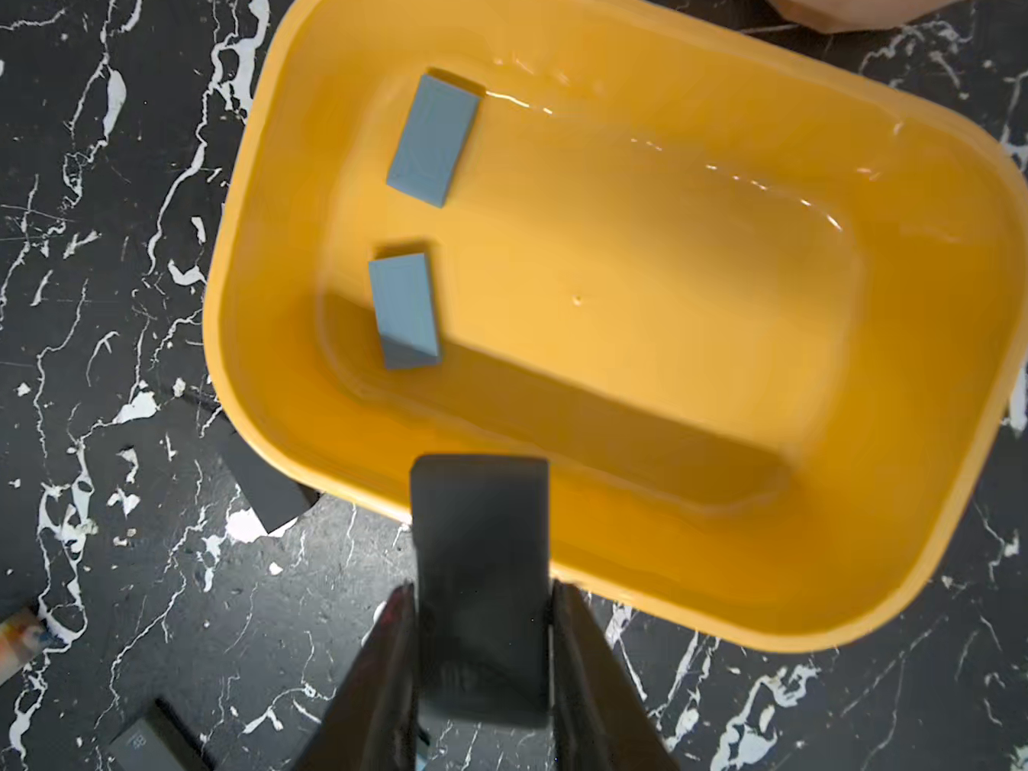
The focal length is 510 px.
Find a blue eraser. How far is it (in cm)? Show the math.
Pixel: (440, 120)
Endpoints: (403, 130), (460, 150)
Apparent span = √((460 - 403)² + (150 - 130)²) = 60 px
Actual span ≈ 2.4 cm
Depth = focal length × actual span / apparent span = 510 × 2.4 / 60 = 20.4 cm
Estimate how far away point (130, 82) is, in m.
0.23
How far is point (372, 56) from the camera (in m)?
0.19
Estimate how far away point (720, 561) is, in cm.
19.2
